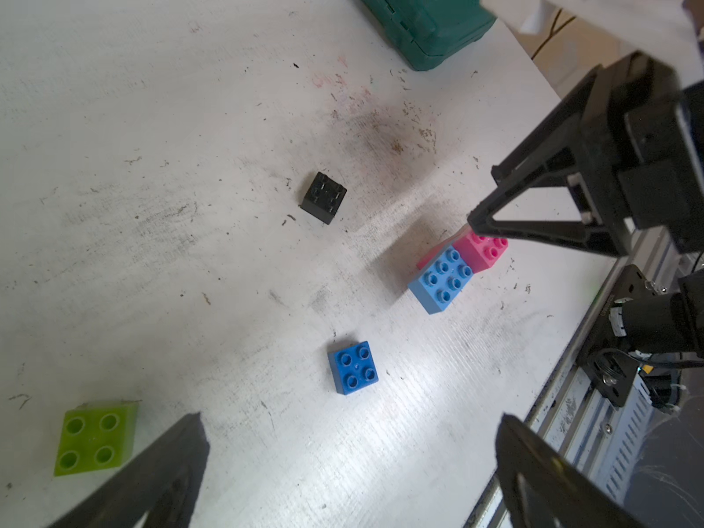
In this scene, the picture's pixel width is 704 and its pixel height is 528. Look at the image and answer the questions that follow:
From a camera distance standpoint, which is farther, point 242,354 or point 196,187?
point 196,187

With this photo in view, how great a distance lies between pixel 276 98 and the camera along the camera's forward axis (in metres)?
0.299

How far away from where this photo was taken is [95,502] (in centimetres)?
6.1

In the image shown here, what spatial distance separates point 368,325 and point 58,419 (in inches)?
8.61

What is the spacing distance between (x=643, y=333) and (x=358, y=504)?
363mm

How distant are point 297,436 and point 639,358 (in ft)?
1.275

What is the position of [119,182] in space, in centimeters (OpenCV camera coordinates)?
(-18.2, -6.0, 22.8)

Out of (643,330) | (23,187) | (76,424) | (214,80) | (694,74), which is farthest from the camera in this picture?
(643,330)

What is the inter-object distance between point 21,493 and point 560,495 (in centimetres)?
26.8

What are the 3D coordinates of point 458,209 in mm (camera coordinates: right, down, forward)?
(124, -60, 344)

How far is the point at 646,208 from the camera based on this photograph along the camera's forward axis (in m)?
0.134

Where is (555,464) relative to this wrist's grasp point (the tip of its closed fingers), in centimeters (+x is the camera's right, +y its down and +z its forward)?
(5.0, -0.5, -2.4)

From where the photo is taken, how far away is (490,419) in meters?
0.286

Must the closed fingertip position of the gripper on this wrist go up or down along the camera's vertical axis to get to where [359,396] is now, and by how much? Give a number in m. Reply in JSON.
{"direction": "down", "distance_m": 0.054}

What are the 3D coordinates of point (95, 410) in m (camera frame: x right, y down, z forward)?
(-0.152, 0.081, 0.172)

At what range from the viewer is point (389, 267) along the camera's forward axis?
29.2 cm

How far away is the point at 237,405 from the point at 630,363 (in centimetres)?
43.9

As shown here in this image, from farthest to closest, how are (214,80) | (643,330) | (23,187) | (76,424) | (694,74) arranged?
(643,330)
(214,80)
(23,187)
(76,424)
(694,74)

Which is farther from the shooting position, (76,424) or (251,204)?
(251,204)

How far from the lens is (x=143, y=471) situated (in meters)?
0.069

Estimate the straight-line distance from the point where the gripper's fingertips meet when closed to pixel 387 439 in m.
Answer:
0.178

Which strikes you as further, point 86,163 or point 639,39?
point 86,163

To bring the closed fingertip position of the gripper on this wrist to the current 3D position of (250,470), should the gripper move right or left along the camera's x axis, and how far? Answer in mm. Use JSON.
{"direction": "left", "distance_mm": 72}

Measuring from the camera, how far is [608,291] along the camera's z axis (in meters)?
0.400

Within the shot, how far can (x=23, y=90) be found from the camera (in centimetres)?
22.2

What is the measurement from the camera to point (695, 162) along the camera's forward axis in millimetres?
118

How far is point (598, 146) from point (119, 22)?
1.246ft
